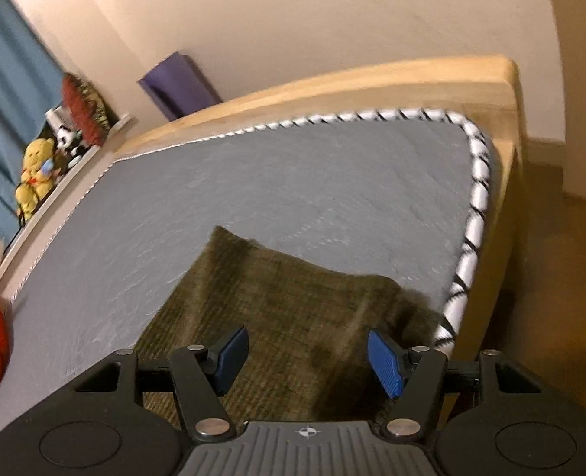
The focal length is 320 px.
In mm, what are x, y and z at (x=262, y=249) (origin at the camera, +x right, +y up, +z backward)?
(-29, -10, -308)

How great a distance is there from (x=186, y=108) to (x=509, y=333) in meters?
1.417

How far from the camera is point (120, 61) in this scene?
1.377 metres

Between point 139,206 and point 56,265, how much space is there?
52.6cm

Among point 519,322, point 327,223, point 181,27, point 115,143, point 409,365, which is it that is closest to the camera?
point 409,365

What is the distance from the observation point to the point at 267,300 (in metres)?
0.276

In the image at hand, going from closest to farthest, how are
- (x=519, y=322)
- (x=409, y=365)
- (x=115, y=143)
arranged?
(x=409, y=365)
(x=519, y=322)
(x=115, y=143)

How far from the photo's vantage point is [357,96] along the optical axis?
16.97 inches

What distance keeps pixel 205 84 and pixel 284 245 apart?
1294 millimetres

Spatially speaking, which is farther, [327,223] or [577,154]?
[577,154]

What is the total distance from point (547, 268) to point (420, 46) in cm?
68.6

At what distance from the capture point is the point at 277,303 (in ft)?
0.874

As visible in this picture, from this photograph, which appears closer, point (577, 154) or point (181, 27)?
point (577, 154)

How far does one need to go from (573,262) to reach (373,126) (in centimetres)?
61.5

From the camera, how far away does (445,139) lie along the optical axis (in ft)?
1.012

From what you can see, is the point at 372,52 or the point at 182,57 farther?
the point at 182,57

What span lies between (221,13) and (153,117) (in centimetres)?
78.5

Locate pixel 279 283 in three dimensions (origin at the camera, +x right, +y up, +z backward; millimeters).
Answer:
(-12, -39, -277)

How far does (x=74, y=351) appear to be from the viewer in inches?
19.87

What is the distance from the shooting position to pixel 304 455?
1.95 inches

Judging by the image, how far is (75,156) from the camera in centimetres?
145.2

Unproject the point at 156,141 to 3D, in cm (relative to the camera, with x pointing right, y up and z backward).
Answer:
(-50.7, 35.9, -108.8)

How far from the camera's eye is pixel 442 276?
0.222m
